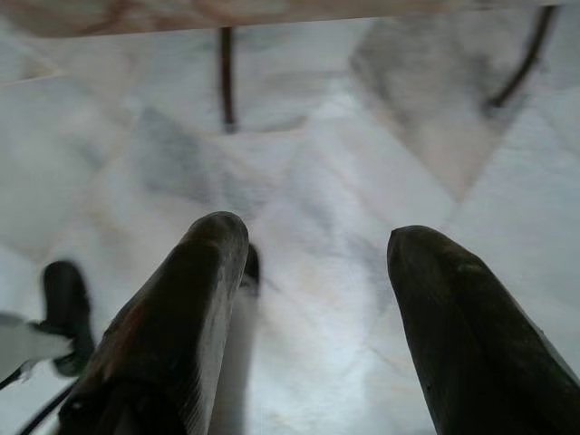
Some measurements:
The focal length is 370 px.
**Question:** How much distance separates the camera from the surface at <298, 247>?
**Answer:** 63.1 centimeters

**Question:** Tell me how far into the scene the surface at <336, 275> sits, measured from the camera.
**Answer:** 63.3 centimeters

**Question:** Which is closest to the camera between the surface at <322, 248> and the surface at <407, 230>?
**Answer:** The surface at <407, 230>

